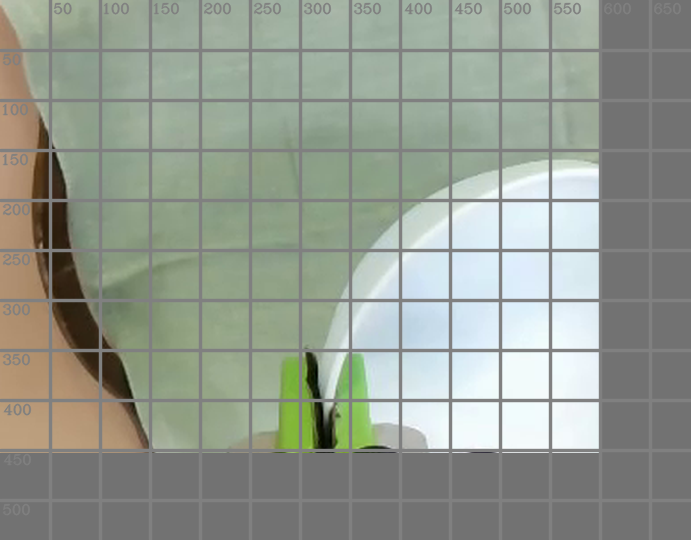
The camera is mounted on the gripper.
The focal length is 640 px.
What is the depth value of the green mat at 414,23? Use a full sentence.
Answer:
The green mat at 414,23 is at a depth of 228mm.
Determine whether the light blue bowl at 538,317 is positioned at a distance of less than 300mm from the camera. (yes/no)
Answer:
yes
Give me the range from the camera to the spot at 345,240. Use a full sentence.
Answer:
From the lens, the spot at 345,240 is about 247mm away.
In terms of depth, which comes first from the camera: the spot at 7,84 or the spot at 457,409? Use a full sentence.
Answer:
Between the spot at 7,84 and the spot at 457,409, the one that comes first in depth is the spot at 457,409.
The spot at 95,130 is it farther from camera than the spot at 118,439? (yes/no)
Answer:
no
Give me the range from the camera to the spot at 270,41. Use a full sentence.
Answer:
Along the camera's viewing axis, the spot at 270,41 is 221mm out.
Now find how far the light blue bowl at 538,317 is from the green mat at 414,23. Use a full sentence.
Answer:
A string stretched from the green mat at 414,23 to the light blue bowl at 538,317 would measure 118mm.
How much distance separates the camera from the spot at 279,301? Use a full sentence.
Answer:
From where the picture was taken, the spot at 279,301 is about 250mm away.
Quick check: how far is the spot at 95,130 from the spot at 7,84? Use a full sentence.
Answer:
The actual distance between the spot at 95,130 and the spot at 7,84 is close to 38mm.
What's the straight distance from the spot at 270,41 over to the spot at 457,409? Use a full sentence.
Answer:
The estimated distance from the spot at 457,409 to the spot at 270,41 is 138mm.
